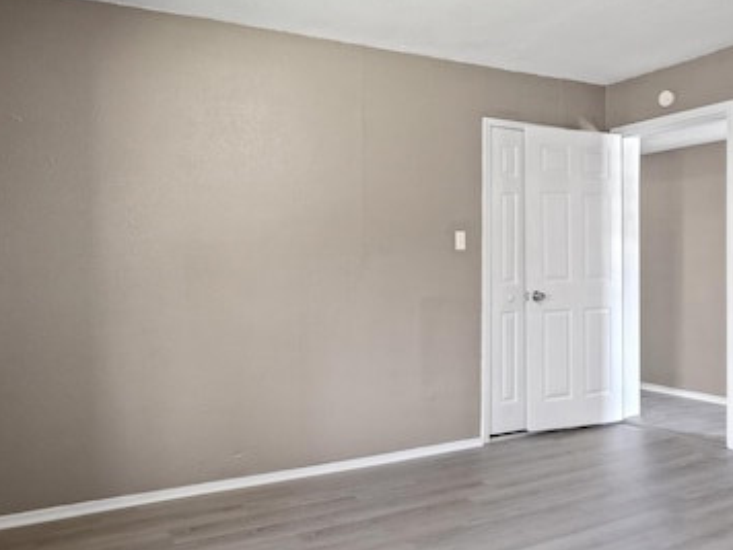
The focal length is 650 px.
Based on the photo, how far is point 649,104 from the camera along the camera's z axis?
4516 mm

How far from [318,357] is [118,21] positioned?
199 cm

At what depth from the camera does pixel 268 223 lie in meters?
3.54

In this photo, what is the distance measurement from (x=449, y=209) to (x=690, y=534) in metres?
2.21

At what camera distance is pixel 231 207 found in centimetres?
344

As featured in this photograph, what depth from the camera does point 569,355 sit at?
14.8 feet

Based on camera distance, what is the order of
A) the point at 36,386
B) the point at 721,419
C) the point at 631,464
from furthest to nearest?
the point at 721,419, the point at 631,464, the point at 36,386

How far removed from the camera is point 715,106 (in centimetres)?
405

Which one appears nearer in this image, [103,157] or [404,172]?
[103,157]

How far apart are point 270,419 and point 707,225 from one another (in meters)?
4.23

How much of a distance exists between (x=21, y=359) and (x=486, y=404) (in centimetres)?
269

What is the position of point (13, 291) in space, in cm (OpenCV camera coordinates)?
(-160, 8, 298)

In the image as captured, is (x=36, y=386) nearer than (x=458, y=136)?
Yes

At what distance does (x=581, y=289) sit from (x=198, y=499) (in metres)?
2.86

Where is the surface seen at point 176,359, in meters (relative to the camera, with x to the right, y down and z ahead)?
(-0.96, 0.43, 3.31)

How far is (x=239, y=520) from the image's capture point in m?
2.99

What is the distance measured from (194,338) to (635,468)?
2.53 meters

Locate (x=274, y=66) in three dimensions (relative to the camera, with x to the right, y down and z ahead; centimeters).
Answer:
(-50, -113, 357)

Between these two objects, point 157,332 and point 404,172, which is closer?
point 157,332

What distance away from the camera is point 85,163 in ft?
10.2

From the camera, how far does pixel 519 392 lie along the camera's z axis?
171 inches

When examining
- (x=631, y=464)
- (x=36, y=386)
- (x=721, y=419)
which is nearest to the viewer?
(x=36, y=386)

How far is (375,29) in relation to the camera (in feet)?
11.9
